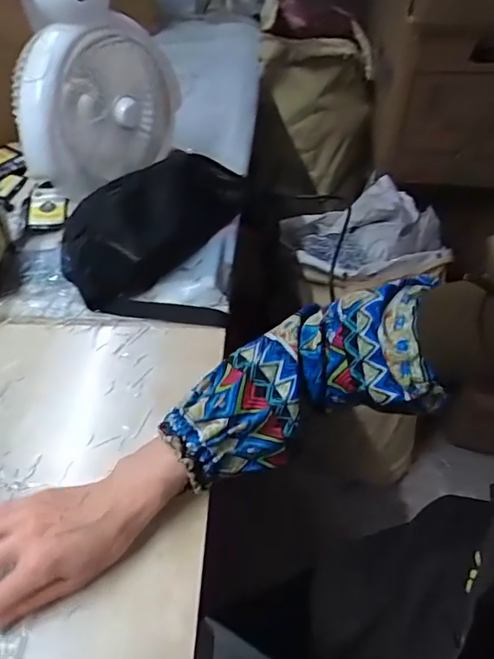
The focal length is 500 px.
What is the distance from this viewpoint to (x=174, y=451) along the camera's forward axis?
0.40 m

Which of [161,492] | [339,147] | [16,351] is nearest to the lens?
[161,492]

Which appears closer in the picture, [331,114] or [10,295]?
[10,295]

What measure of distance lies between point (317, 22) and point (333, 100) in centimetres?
18.2

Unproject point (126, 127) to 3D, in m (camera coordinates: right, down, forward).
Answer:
(-0.158, -0.264, 0.655)

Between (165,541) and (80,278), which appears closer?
(165,541)

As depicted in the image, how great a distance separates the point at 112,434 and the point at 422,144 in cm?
76.4

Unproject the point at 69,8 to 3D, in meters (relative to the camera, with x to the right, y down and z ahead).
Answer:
(-0.202, -0.365, 0.571)

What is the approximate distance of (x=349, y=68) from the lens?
1.04 meters

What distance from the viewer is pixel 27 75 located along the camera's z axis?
0.58m

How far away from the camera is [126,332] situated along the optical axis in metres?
0.56

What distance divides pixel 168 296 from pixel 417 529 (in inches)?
15.63

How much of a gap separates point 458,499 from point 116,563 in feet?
1.34

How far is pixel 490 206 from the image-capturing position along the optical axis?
1094 mm

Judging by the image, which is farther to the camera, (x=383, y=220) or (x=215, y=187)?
(x=383, y=220)

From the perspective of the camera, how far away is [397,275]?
94.0 cm

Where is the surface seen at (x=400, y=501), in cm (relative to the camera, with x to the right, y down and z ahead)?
(37.2, 41.5, 121.3)

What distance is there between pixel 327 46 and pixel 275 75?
0.12 metres

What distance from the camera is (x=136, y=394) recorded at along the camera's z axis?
51.6cm

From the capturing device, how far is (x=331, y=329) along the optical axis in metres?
0.41

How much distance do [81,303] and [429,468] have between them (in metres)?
0.99

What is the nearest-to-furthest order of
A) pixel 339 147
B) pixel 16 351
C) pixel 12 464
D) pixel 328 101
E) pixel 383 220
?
1. pixel 12 464
2. pixel 16 351
3. pixel 383 220
4. pixel 328 101
5. pixel 339 147

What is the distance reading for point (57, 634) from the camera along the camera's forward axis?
1.226 ft
